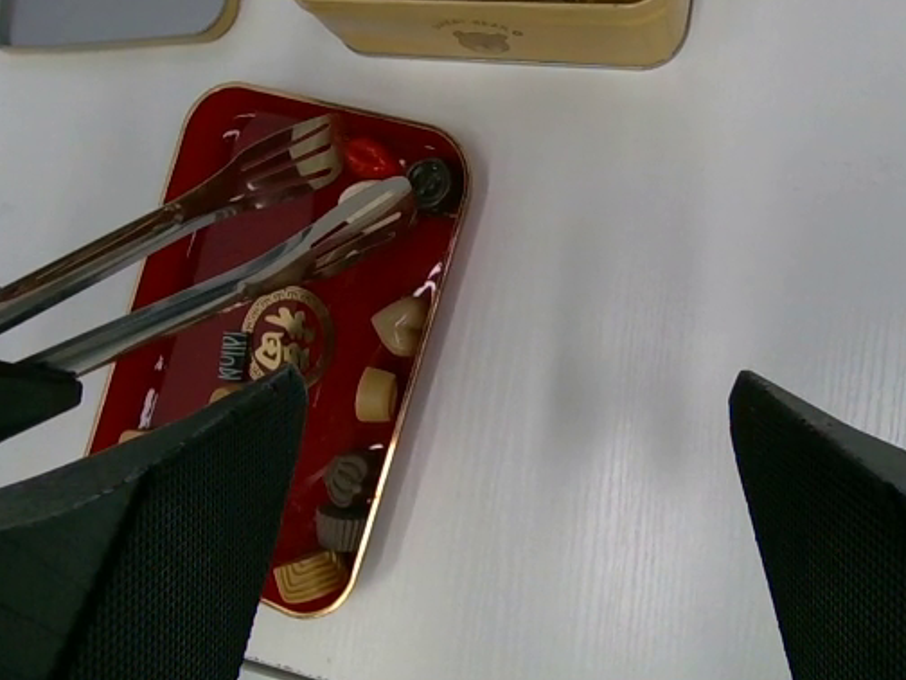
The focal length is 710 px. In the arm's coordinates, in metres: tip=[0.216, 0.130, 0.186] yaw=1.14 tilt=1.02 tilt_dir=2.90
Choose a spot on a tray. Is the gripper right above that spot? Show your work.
Tray: at (319, 330)
Going straight down, the gripper lands at: (632, 389)
Gap right in the image ~ -0.156 m
Gap up in the image ~ 0.028 m
Image right, in the arm's axes = (cos(yaw), sin(yaw)) = (cos(1.14), sin(1.14)) = (0.418, 0.909)
Image up, in the arm's axes = (-sin(yaw), cos(yaw)) = (-0.909, 0.418)
Move = gap right * image right + gap up * image up = -0.156 * (0.418, 0.909) + 0.028 * (-0.909, 0.418) = (-0.091, -0.130) m
Target = tip + move = (0.216, 0.130) + (-0.091, -0.130) = (0.125, 0.000) m
Length of the move = sqrt((-0.091)**2 + (-0.130)**2) = 0.159 m
Lined up (within 0.02 m)? 0.159 >= 0.02, so no
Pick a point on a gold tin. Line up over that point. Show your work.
Gold tin: at (426, 26)
Going straight down, the gripper lands at: (632, 389)
Gap right in the image ~ -0.085 m
Gap up in the image ~ 0.161 m
Image right, in the arm's axes = (cos(yaw), sin(yaw)) = (cos(1.14), sin(1.14)) = (0.418, 0.909)
Image up, in the arm's axes = (-sin(yaw), cos(yaw)) = (-0.909, 0.418)
Move = gap right * image right + gap up * image up = -0.085 * (0.418, 0.909) + 0.161 * (-0.909, 0.418) = (-0.182, -0.010) m
Target = tip + move = (0.216, 0.130) + (-0.182, -0.010) = (0.034, 0.120) m
Length of the move = sqrt((-0.182)**2 + (-0.010)**2) = 0.182 m
Lined up before moving (within 0.02 m)? 0.182 >= 0.02, so no
